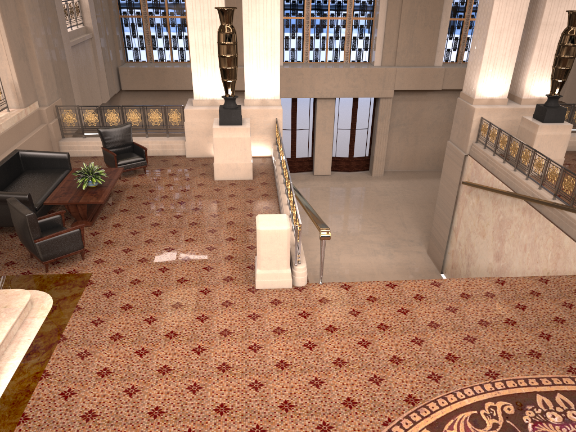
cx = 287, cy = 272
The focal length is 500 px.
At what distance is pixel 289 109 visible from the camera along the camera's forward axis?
16.8m

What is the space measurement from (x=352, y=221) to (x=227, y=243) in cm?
819

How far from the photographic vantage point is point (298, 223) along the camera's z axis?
5.90 m

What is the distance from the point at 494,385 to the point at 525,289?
1.90 metres

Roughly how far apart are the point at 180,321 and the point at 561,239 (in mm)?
5789

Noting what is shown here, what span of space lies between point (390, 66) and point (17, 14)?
11.2 metres

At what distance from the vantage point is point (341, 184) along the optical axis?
17192 mm

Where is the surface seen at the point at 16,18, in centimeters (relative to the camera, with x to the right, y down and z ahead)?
(-485, -455, 886)

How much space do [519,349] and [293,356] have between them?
2328mm

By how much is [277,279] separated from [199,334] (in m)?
1.22

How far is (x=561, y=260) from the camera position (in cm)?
752

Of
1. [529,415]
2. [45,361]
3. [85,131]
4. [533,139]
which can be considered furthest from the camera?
[85,131]

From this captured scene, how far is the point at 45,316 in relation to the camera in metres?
5.47

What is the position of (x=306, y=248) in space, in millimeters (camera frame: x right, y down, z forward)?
(486, -652, 13170)

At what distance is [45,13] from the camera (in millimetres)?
10060

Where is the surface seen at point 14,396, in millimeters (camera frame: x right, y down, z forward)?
(-2453, 1109, 4452)

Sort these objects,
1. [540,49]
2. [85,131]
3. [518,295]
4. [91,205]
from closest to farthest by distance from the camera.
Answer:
1. [518,295]
2. [91,205]
3. [540,49]
4. [85,131]

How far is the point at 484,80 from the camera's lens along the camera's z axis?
10.1m

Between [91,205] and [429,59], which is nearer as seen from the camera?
[91,205]

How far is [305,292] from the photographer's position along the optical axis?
596 cm

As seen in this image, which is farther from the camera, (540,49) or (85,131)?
(85,131)

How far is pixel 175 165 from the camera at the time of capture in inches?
384

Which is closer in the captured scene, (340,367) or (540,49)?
(340,367)
